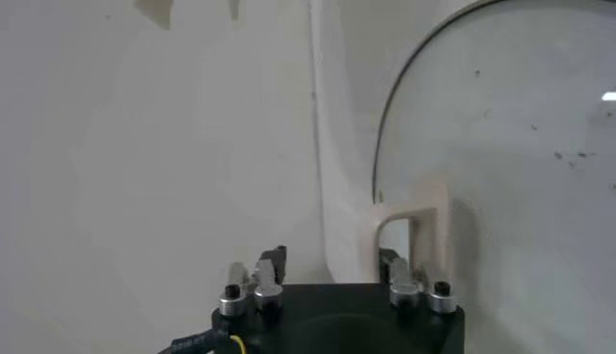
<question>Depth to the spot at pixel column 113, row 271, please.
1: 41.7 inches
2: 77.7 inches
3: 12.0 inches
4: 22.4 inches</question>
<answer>4</answer>
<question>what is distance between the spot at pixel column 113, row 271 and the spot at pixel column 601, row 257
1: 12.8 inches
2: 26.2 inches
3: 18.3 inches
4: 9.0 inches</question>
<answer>2</answer>
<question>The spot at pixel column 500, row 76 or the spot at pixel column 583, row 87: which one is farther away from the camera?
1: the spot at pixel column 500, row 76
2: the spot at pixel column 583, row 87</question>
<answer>1</answer>
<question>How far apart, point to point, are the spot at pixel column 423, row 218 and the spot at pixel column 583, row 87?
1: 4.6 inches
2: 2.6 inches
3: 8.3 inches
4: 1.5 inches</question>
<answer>1</answer>
